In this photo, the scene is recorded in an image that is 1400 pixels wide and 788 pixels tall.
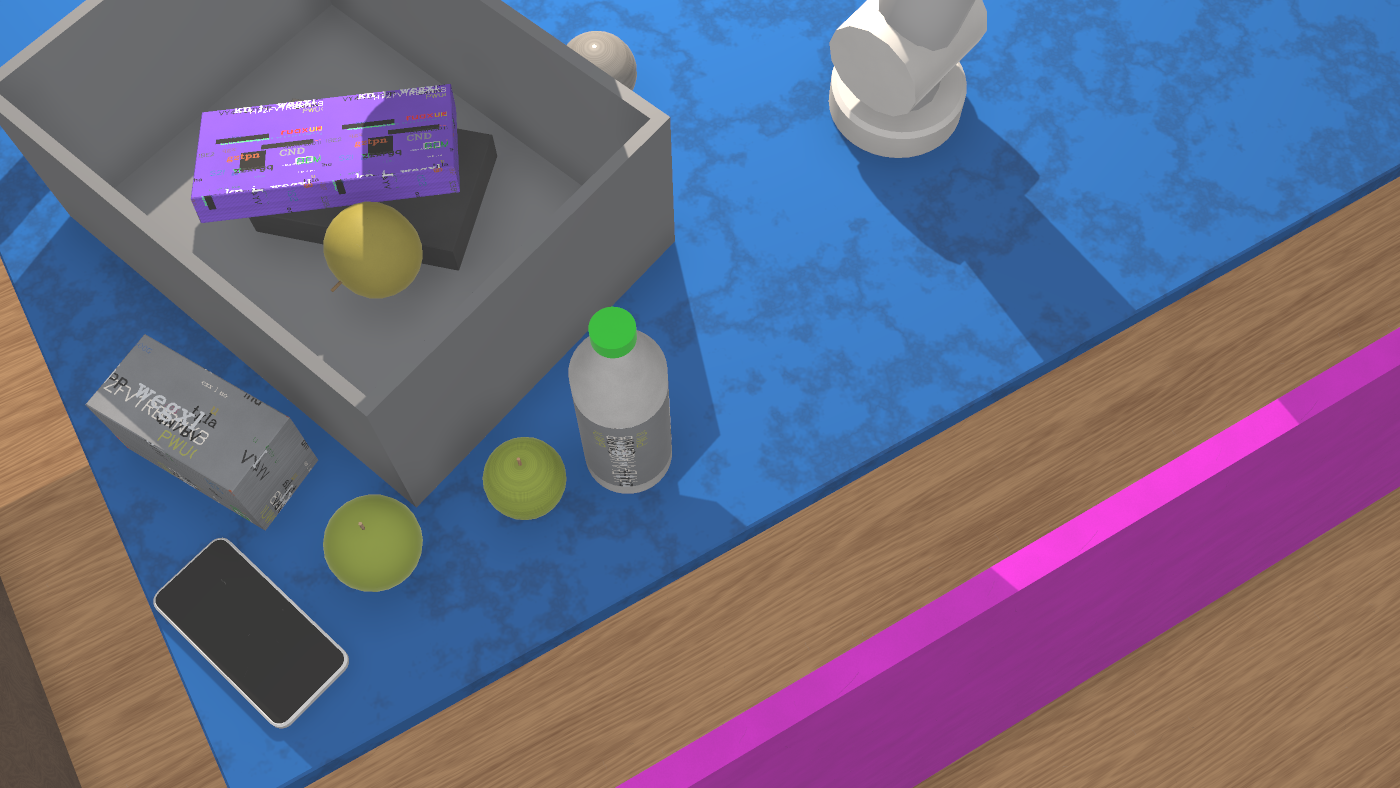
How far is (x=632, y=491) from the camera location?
1.050 metres

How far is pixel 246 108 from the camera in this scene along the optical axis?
1.105m

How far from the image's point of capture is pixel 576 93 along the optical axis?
1.041 m

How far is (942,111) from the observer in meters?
1.155

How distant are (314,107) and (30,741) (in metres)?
0.950

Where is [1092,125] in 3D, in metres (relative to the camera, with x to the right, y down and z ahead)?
(0.333, -0.228, 1.191)

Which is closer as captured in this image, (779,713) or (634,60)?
(779,713)

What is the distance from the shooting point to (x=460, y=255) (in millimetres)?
1125

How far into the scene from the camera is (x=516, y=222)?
114.9cm

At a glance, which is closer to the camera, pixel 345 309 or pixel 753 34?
pixel 345 309

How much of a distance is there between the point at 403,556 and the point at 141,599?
0.995 meters

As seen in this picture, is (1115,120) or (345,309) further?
(1115,120)

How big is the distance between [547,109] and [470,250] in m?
0.132

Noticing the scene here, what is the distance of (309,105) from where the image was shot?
110.4 centimetres

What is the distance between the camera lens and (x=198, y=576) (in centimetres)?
101.9

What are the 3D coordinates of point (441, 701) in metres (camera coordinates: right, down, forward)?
(-0.183, 0.218, 0.995)

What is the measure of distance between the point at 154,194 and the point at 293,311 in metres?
0.169

